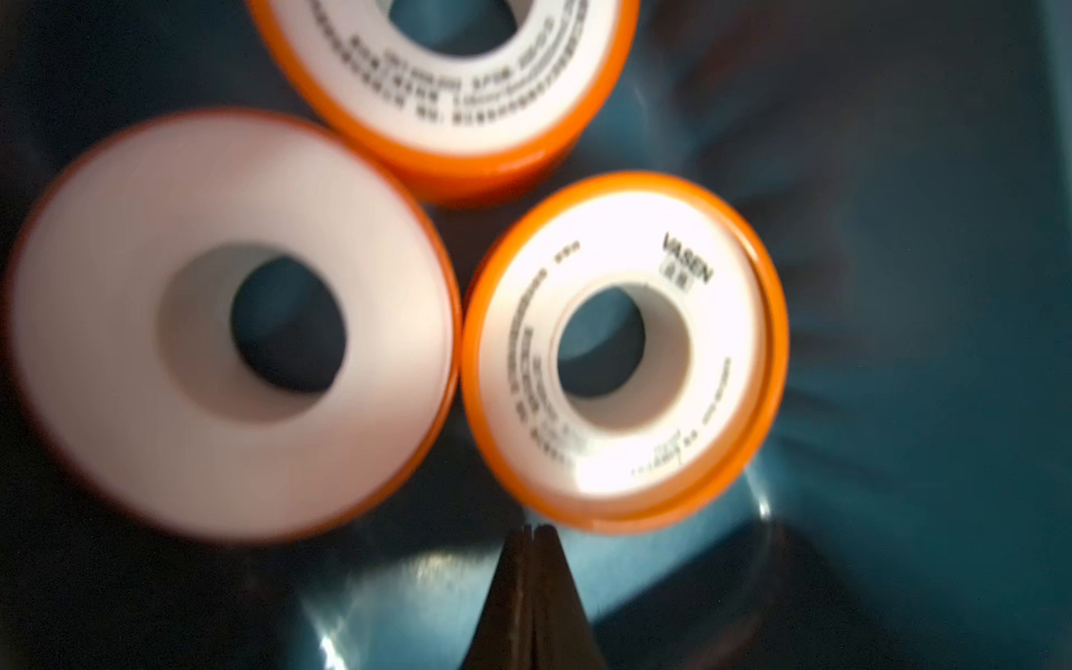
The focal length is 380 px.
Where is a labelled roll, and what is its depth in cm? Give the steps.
Position in the image: (232, 459)
Edge pixels: (233, 110), (233, 541)
Span in the image = 541 - 110 = 431 px
True span ~ 6.9 cm
Depth = focal length * true span / span in the image = 380 * 6.9 / 431 = 6.1 cm
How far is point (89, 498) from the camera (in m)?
0.072
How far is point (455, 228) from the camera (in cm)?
9.4
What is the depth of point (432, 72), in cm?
6.8
